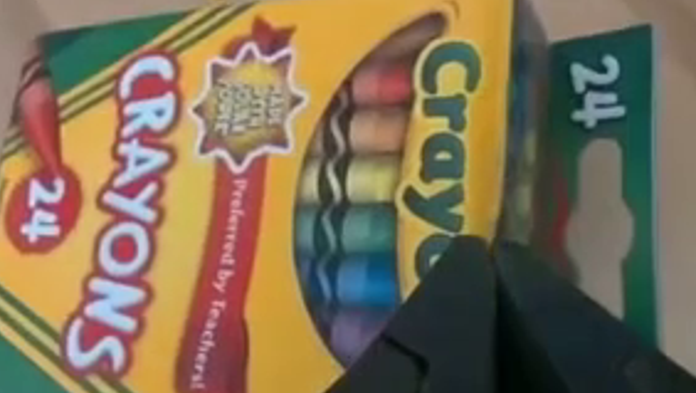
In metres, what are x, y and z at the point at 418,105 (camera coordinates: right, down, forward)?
(0.011, -0.014, 0.122)

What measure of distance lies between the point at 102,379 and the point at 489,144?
0.070 metres

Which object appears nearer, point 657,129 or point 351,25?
point 351,25

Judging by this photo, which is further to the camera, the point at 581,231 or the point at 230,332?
the point at 581,231

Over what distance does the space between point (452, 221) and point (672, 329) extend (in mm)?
64

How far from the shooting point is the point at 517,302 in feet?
0.276

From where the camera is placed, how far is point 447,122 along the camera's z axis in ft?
0.392

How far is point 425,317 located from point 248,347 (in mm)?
49

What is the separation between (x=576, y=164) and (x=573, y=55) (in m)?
0.024

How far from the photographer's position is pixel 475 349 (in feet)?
0.242

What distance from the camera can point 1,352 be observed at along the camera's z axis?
138mm

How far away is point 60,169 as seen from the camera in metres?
0.143

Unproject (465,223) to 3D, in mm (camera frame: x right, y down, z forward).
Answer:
(17, 4, 115)

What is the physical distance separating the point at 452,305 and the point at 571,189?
3.38 inches

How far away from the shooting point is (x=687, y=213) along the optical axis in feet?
0.517

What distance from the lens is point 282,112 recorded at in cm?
13.0

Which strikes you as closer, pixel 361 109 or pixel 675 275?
pixel 361 109

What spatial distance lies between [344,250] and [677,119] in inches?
3.38

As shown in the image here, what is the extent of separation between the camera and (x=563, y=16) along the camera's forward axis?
0.174m

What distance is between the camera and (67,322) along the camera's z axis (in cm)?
13.5

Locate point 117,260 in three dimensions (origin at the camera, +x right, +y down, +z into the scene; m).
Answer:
(-0.037, 0.010, 0.134)
